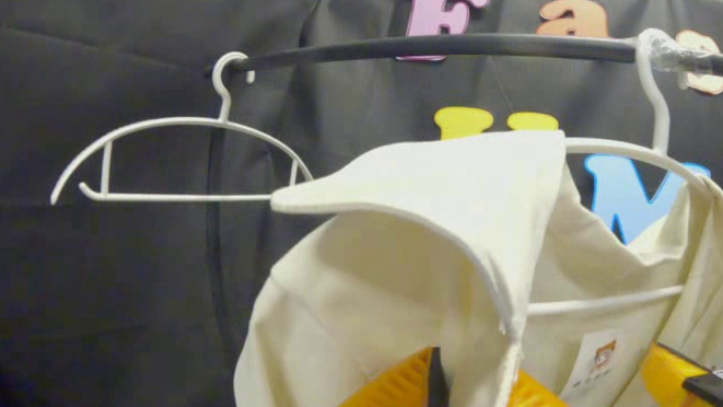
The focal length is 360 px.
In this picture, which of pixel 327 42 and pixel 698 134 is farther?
pixel 327 42

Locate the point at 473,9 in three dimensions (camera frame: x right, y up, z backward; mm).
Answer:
(319, 696, -901)

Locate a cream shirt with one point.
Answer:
(427, 256)

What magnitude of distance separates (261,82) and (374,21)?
0.443 metres

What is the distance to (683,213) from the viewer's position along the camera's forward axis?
16.6cm

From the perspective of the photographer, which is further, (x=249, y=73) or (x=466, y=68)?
(x=466, y=68)

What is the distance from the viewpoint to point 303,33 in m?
1.147

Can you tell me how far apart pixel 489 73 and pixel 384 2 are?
511 millimetres

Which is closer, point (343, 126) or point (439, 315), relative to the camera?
point (439, 315)

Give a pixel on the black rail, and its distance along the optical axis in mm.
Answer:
(514,44), 205 mm

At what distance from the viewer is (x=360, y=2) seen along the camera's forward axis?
107.4cm

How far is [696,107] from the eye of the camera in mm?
567

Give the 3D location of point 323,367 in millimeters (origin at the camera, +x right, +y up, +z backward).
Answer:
(-22, -86, -148)

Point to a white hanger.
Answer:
(656, 152)

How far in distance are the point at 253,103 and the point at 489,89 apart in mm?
717

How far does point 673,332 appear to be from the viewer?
0.531 ft

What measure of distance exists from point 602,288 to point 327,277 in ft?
0.511

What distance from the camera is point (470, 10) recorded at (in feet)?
2.965

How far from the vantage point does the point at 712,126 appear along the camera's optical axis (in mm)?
543

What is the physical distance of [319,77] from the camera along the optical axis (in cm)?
107.6
